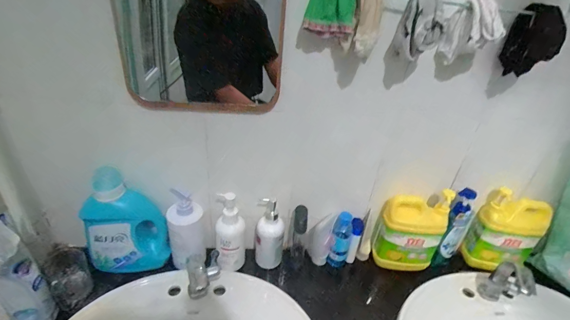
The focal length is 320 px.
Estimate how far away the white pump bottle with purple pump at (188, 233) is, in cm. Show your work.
Endpoints: (177, 189), (183, 269)
Real span ≈ 19.3 cm
Span in the image = sqrt((183 - 177)^2 + (269 - 189)^2) = 80 px
Depth = focal length * real span / span in the image = 320 * 19.3 / 80 = 77.2 cm
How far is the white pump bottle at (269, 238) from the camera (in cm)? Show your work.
Endpoints: (272, 198), (266, 269)
Real span ≈ 17.7 cm
Span in the image = sqrt((272 - 266)^2 + (269 - 198)^2) = 71 px
Depth = focal length * real span / span in the image = 320 * 17.7 / 71 = 79.8 cm
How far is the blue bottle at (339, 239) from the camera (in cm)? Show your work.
Endpoints: (346, 211), (335, 267)
Real span ≈ 14.6 cm
Span in the image = sqrt((346 - 335)^2 + (267 - 211)^2) = 57 px
Depth = focal length * real span / span in the image = 320 * 14.6 / 57 = 82.0 cm
